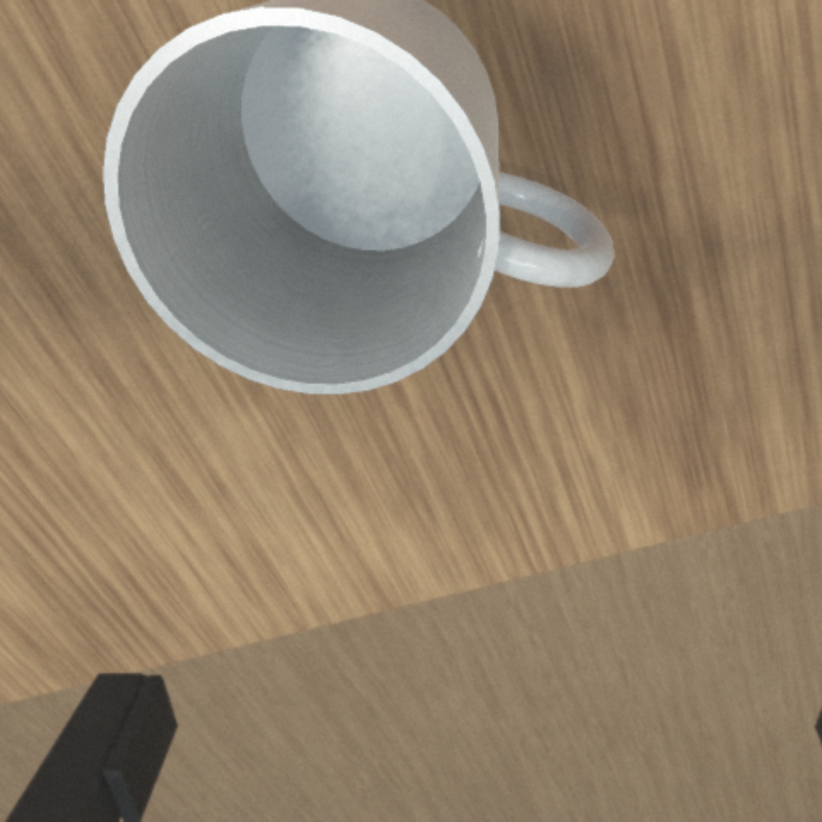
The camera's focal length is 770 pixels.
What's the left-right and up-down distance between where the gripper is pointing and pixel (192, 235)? That's 8.2 cm left and 1.9 cm up.
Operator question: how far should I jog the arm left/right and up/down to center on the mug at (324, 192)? Shift 5.9 cm left and 1.2 cm up.
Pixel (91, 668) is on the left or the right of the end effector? From what I can see, left.
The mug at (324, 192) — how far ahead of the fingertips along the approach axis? Around 20.3 cm to go.
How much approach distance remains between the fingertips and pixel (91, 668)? Approx. 21.1 cm.
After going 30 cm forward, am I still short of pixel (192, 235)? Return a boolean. False
